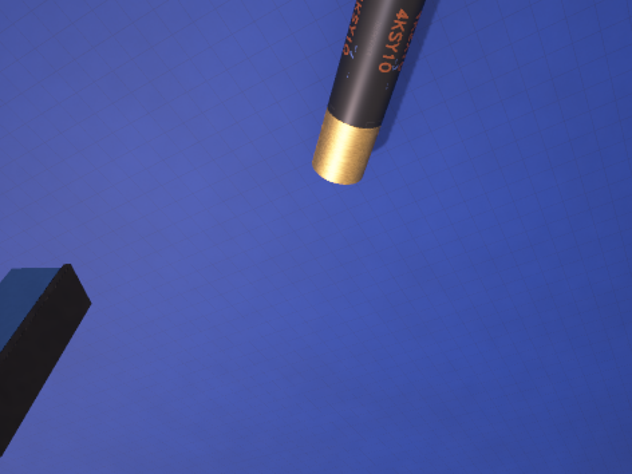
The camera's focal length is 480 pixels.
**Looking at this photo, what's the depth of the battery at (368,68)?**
132mm.

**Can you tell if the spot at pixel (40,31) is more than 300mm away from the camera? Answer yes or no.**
No.

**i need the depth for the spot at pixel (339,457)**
316mm.

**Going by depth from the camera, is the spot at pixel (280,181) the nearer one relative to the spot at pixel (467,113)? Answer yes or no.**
No.

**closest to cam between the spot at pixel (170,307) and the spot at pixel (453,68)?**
The spot at pixel (453,68).

